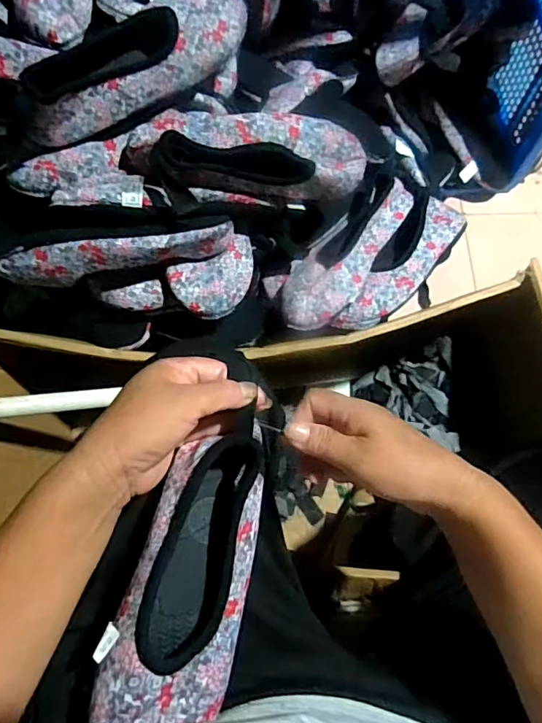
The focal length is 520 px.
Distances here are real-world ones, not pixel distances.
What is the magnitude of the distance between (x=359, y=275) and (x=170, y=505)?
41.0cm

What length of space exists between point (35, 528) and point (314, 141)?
462 mm

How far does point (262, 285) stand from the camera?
711mm

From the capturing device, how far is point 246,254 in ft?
2.084

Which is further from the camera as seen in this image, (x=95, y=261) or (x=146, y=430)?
(x=95, y=261)

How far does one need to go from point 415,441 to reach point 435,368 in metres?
0.487

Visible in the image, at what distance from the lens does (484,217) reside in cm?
101.6

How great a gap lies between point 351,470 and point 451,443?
0.492 meters

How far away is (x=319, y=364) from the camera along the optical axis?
0.853 meters

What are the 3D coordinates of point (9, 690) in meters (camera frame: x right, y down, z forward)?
(-0.155, 0.196, 0.314)

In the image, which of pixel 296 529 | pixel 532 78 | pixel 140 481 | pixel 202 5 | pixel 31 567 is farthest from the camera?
pixel 532 78

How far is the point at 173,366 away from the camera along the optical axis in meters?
0.365

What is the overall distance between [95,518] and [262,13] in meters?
0.732

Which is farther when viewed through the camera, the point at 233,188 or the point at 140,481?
the point at 233,188

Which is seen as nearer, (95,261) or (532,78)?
(95,261)

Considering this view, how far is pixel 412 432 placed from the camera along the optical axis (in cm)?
35.3

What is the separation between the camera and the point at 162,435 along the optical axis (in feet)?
1.095

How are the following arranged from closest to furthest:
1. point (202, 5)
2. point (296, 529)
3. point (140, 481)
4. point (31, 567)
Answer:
1. point (31, 567)
2. point (140, 481)
3. point (202, 5)
4. point (296, 529)

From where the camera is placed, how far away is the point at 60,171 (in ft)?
1.821

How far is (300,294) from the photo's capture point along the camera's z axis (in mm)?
641

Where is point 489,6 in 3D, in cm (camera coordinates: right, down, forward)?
(37.5, -60.9, 86.7)

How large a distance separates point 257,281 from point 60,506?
45.3cm

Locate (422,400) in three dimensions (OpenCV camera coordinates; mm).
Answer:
(241, 62, 818)
